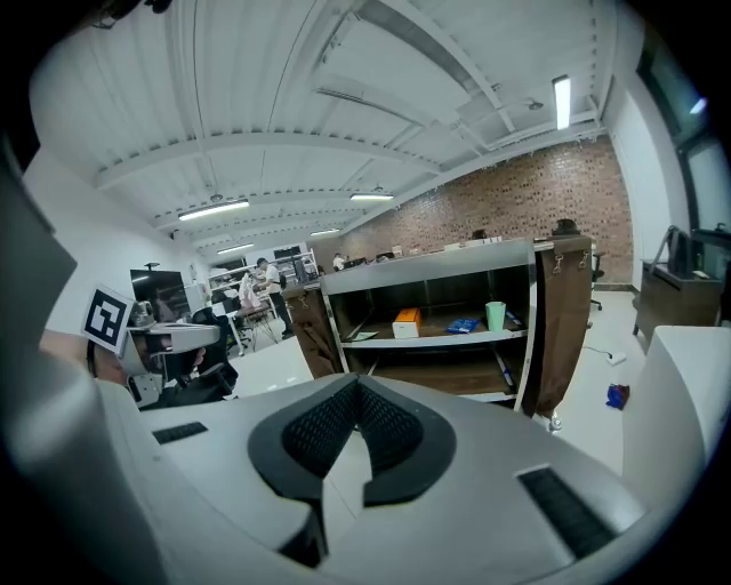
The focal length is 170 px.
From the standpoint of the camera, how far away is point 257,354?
96.32 inches

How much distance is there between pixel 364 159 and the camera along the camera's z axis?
103.09 inches

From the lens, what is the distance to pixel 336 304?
29.45 inches

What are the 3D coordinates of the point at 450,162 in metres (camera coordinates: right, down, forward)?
(1.952, -2.879, 3.102)

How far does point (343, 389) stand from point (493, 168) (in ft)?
13.826

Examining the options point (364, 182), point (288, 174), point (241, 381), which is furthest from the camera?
point (364, 182)

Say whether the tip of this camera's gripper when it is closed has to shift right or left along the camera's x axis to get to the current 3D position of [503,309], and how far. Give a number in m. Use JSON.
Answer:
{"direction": "right", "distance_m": 0.480}

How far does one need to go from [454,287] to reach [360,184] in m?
3.709

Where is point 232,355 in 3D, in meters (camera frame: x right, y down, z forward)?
(-2.355, 1.169, 2.550)

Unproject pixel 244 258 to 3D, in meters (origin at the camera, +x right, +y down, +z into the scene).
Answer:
(-3.825, -1.037, 4.878)

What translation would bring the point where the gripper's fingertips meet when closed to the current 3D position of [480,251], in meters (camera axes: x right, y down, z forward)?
(0.351, -0.168, 0.339)

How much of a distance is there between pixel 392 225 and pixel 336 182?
2.070 m

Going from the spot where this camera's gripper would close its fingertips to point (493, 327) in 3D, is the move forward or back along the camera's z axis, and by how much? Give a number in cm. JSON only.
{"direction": "forward", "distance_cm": 40.5}

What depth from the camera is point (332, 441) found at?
80mm

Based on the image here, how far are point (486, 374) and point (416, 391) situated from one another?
0.884 m

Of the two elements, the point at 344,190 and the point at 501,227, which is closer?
the point at 501,227

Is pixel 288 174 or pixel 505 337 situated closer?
pixel 505 337

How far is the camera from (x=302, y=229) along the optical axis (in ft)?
17.528

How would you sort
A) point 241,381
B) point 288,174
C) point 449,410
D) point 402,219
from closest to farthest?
point 449,410 < point 241,381 < point 288,174 < point 402,219

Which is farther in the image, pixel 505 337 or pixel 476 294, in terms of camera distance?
pixel 476 294

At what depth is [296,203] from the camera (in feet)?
12.543

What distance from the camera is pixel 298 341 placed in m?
0.887

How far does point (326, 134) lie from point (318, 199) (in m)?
1.814

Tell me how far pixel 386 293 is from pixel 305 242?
522.5 centimetres

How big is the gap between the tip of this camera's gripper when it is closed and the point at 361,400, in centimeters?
1.9

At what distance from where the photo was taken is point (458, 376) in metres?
0.728

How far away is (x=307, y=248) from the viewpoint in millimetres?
5601
